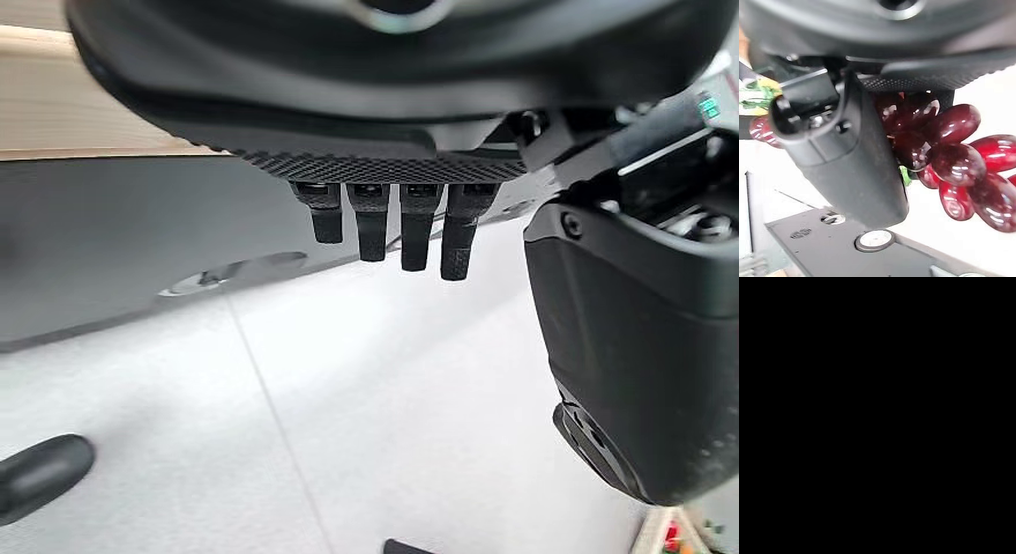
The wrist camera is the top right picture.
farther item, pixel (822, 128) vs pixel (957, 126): Pixel (957, 126)
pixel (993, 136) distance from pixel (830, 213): 1.316 m
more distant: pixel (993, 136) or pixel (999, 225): Pixel (993, 136)
